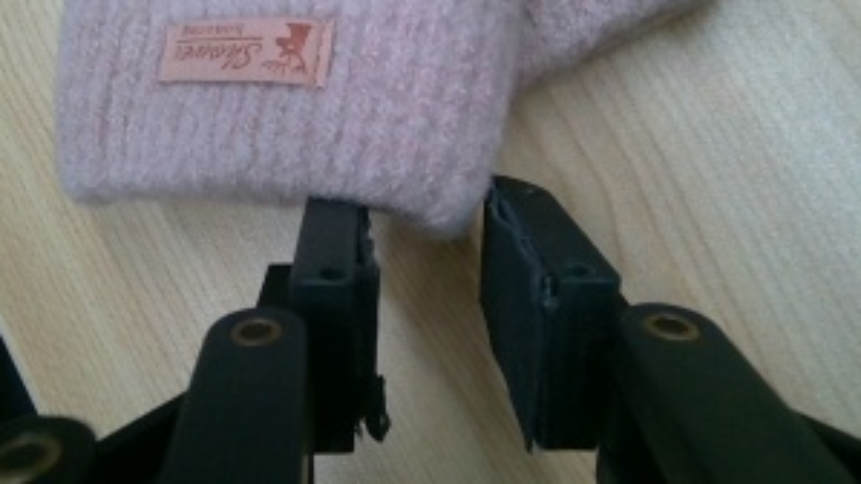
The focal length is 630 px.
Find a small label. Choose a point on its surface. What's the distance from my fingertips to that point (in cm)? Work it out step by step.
Where the fingertips would meet: at (419, 220), depth ≈ 11.2 cm
Small label: at (272, 47), depth ≈ 10.1 cm
Forward = object depth - fingertip depth = 10.1 - 11.2 = -1.1 cm
Right of the fingertips ≈ -2.5 cm
Down from the fingertips ≈ -2.8 cm
Straight-line distance = √(forward² + right² + down²) = √((-1.1)² + (-2.5)² + (-2.8)²) = 3.9 cm
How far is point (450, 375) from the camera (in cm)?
11.8
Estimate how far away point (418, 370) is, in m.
0.12
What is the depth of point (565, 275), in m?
0.07
